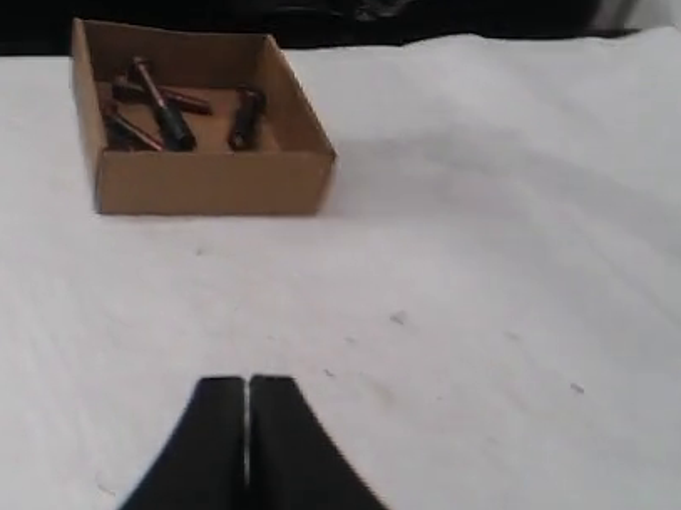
(1) 3 inches: is the box wider than that? Write 1 for yes and 0 for no.
Solution: 1
(2) How far from the camera would you say the box is? Report lengths in inches. Leave out the unit.
Solution: 19.9
